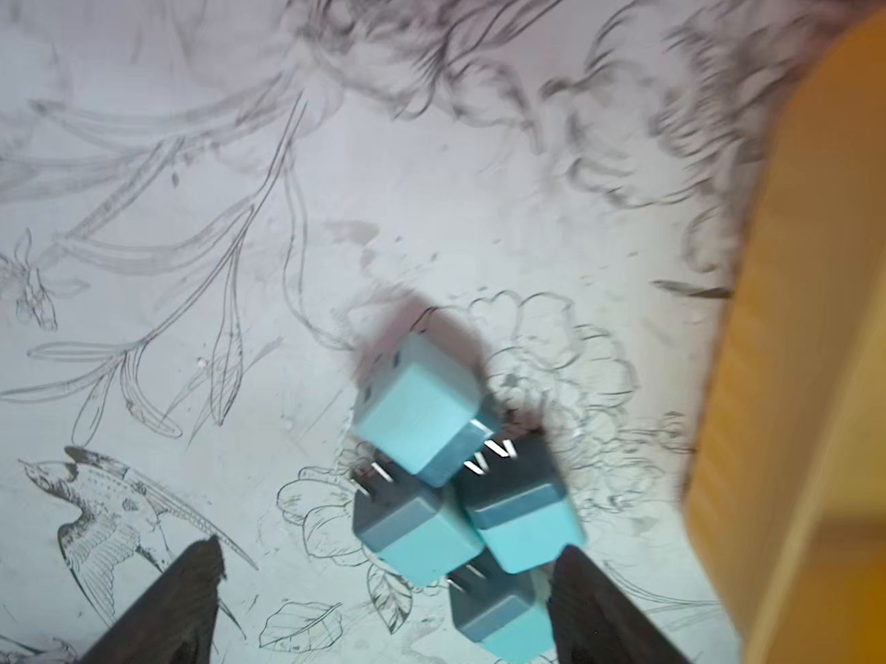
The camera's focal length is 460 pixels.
<question>Would the teal plug @ (411,525) go between two walls 0.096 metres apart?</question>
<answer>Yes.</answer>
<question>Compute the depth of the teal plug @ (411,525) in camera coordinates.</question>
<answer>0.191 metres.</answer>
